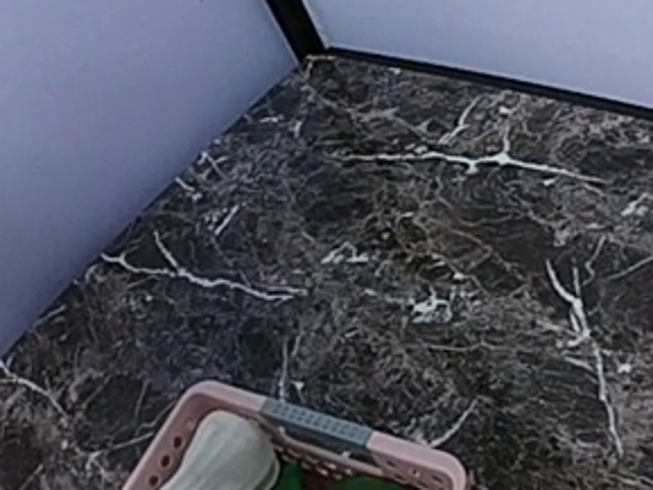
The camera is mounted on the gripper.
### How far is the spot at <491, 378> from me, looking through this camera, in millimetres?
about 504 millimetres

### How far is the spot at <437, 247> from me, looking through this camera, in millimetres?
about 611 millimetres

### How far is the spot at <516, 220> from me, looking through this camera, in millimetres?
about 595 millimetres

### How far is the spot at <50, 382> from me, looking through this camera, in millimetres?
about 708 millimetres

### How far is the spot at <473, 199> from me, looking through this camera, in millimetres?
about 632 millimetres

### How far is the spot at <507, 263> from me, looking through this camera, in millimetres?
about 568 millimetres

### Depth of the spot at <622, 1> from the viewer, in millimetres?
about 575 millimetres

